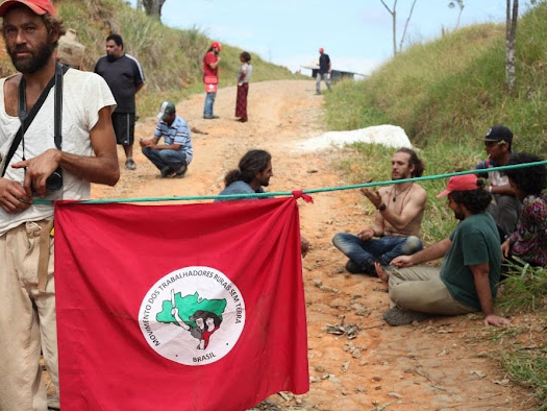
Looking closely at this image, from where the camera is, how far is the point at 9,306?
2.67m

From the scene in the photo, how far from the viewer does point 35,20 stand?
2654 millimetres

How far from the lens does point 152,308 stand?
2.81 m

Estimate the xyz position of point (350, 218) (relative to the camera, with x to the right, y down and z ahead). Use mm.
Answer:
(835, 141, 8072)

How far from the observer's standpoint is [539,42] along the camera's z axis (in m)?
9.66

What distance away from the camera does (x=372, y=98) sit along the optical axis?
57.1ft

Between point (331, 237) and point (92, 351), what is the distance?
491 centimetres

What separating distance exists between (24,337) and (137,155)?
27.7 feet

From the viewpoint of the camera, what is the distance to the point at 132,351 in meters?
2.82

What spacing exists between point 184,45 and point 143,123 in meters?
10.8

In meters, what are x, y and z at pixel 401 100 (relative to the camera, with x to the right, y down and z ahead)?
(2.46, -2.01, 14.35)

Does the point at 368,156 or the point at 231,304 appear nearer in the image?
the point at 231,304

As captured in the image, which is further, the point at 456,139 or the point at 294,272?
the point at 456,139

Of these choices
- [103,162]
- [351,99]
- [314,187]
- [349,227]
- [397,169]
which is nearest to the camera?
[103,162]

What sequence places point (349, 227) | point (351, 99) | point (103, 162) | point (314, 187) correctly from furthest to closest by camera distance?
point (351, 99) → point (314, 187) → point (349, 227) → point (103, 162)

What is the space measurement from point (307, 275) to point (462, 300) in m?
1.70

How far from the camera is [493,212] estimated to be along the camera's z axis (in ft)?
19.5

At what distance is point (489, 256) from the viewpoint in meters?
4.85

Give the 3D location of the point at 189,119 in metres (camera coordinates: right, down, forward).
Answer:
(-1.75, -1.78, 15.34)

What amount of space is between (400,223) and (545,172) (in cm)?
135

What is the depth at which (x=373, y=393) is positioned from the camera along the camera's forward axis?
420 cm

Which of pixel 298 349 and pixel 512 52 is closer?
pixel 298 349

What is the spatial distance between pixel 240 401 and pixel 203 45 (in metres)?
23.2
